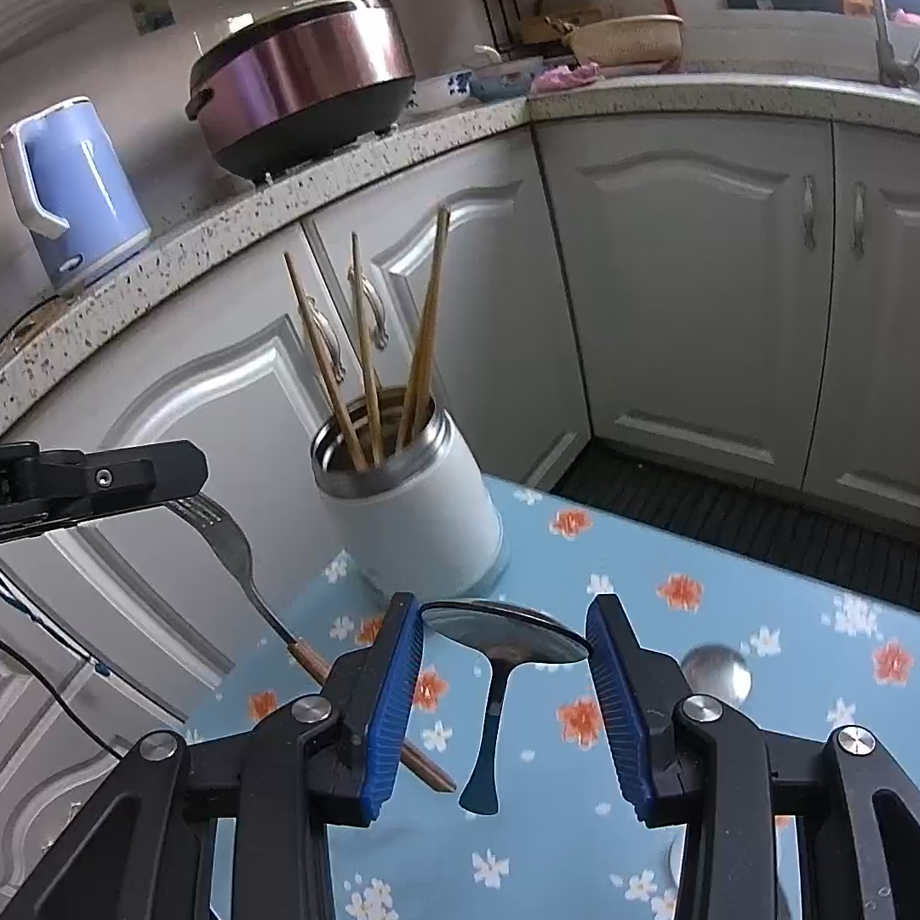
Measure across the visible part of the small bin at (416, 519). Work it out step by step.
Real size ≈ 9.1 cm
Edges: (342, 537), (480, 470)
Size in pixels = √((480 − 342)² + (537 − 470)²) = 153 px
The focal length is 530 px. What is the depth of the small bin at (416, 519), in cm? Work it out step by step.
Distance from the camera = focal length × real size / size in pixels = 530 × 9.1 / 153 = 31.5 cm
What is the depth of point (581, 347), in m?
0.979
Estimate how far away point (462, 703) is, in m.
0.295
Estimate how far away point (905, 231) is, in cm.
46.6
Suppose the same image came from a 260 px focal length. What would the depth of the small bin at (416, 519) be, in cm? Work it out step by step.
Distance from the camera = focal length × real size / size in pixels = 260 × 9.1 / 153 = 15.5 cm
